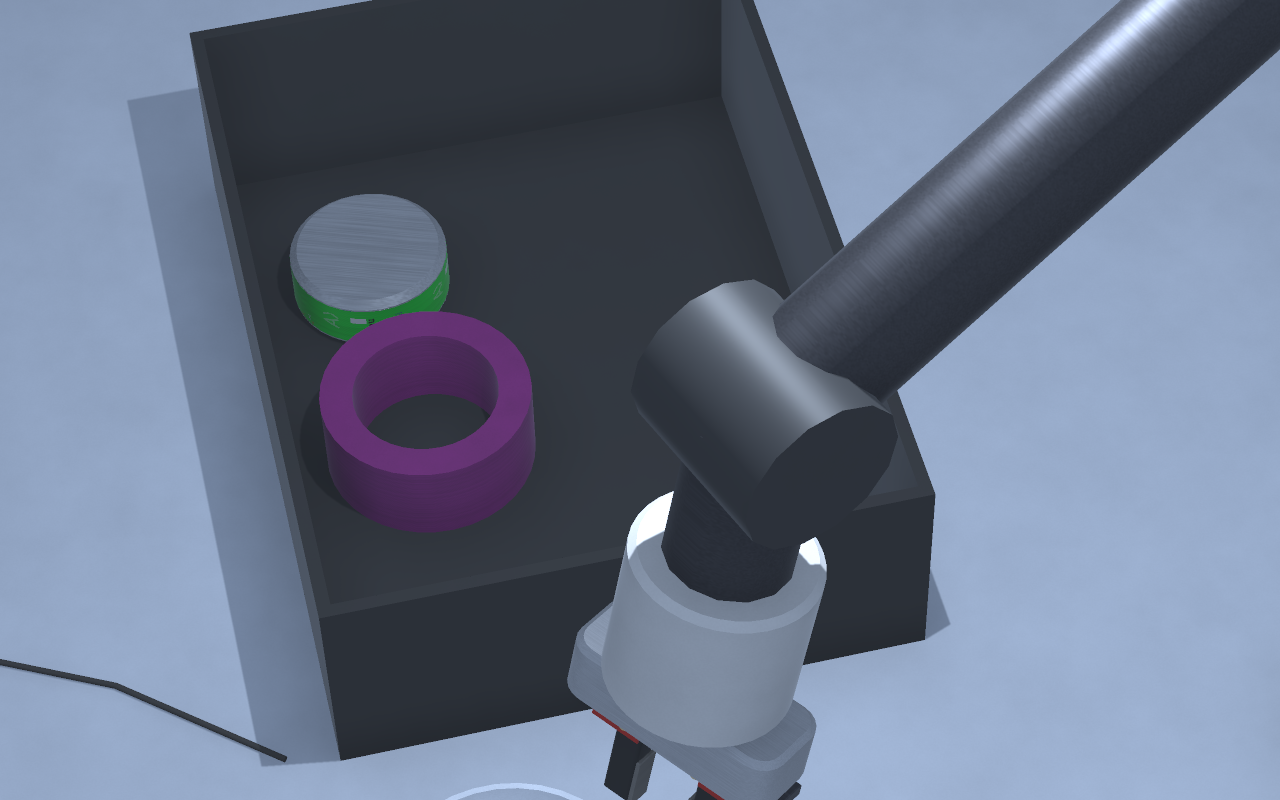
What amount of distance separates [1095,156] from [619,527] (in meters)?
0.666

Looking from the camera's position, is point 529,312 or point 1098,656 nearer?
point 1098,656

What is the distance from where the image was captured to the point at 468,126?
2.003 m

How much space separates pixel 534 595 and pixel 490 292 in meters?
0.299

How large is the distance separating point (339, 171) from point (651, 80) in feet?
0.603

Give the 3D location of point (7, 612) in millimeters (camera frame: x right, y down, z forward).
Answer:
(-324, 109, 1814)

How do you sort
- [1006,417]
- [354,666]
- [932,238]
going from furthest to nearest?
[1006,417] → [354,666] → [932,238]

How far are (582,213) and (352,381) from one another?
0.203 meters

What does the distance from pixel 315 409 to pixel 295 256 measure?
87 millimetres

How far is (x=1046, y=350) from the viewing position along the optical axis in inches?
75.24

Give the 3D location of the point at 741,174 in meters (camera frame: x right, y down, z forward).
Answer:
(0.057, -0.127, 1.993)

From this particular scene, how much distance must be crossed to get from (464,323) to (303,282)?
100 mm

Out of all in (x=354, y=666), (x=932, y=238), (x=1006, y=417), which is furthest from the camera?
(x=1006, y=417)

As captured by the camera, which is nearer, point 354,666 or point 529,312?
point 354,666

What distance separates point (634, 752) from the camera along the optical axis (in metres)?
1.363

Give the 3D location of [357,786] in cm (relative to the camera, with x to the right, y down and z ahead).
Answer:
(-13.9, 19.0, 174.2)

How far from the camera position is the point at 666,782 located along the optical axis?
1.740 m

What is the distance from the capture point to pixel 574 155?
2005 mm

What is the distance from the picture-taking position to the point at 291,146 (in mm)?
1982

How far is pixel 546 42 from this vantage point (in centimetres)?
196.7

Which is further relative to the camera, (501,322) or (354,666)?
(501,322)

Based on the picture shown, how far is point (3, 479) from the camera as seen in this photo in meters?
1.869

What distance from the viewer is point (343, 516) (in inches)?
72.64
